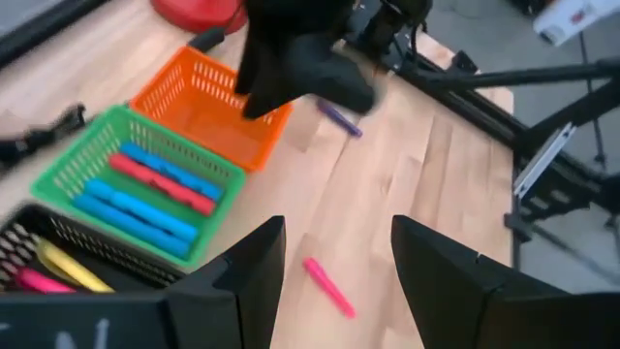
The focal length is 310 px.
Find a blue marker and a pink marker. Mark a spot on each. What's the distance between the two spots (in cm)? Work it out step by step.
Blue marker: pixel (169, 170), depth ≈ 34.8 cm
Pink marker: pixel (313, 267), depth ≈ 37.5 cm
Offset across the image ≈ 19.8 cm
Depth offset = 37.5 − 34.8 = 2.7 cm
Distance = √(offset across the image² + depth offset²) = √(19.8² + 2.7²) = 20.0 cm
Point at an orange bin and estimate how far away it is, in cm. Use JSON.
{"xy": [188, 100], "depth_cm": 41.0}
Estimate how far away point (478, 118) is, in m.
0.616
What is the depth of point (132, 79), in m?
0.396
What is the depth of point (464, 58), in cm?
67.6
